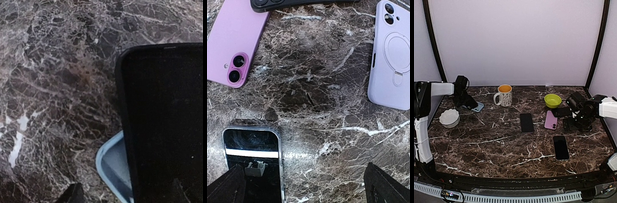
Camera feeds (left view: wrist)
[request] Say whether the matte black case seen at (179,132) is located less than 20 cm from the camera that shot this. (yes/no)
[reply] yes
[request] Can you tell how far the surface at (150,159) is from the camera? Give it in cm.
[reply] 11 cm
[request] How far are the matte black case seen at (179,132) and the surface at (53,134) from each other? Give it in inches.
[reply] 3 in
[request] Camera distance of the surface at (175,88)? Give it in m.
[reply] 0.11 m
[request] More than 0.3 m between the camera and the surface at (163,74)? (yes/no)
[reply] no
